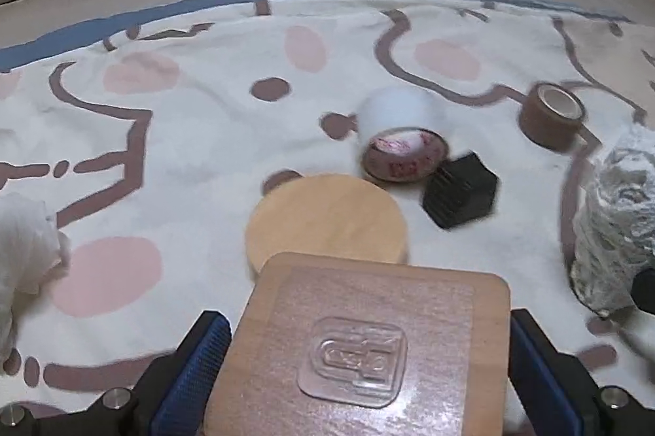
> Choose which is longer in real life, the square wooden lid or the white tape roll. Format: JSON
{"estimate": "square wooden lid"}
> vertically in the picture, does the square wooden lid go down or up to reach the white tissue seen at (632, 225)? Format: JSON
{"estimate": "up"}
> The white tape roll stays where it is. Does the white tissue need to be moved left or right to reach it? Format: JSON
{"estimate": "left"}
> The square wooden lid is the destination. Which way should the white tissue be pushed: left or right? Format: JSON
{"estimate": "left"}
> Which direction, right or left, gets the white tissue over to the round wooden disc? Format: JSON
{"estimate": "left"}
